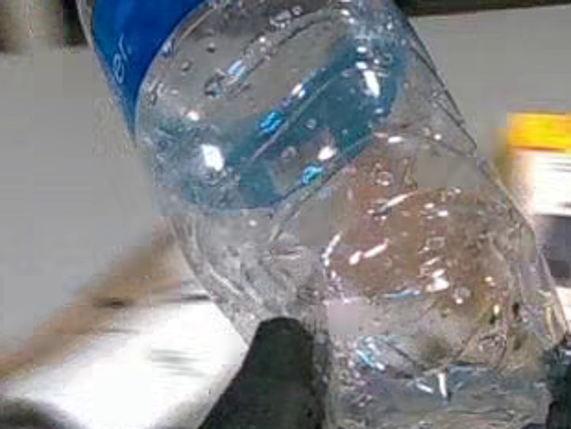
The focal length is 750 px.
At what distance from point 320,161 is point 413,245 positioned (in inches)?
0.76

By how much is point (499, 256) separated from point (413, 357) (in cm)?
1.9

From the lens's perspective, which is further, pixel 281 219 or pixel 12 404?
pixel 12 404

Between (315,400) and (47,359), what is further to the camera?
(47,359)

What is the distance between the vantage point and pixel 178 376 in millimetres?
269

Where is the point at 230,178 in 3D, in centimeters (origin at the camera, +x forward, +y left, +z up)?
(11.8, 0.8, 0.5)

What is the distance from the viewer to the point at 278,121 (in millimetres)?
115

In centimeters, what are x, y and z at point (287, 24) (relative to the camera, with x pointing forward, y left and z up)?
(11.9, -0.1, 2.9)

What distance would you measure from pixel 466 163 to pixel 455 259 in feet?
0.07

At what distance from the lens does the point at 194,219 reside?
0.12m

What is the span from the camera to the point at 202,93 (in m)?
0.12

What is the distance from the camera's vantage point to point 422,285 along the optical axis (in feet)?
0.33

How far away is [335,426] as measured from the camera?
0.339ft

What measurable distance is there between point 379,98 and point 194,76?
0.03 m

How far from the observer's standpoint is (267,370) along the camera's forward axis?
0.292 feet

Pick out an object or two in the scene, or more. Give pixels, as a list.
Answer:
- clear plastic bottle (305,137)

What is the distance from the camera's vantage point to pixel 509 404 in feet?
0.33

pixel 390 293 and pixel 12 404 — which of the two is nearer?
pixel 390 293
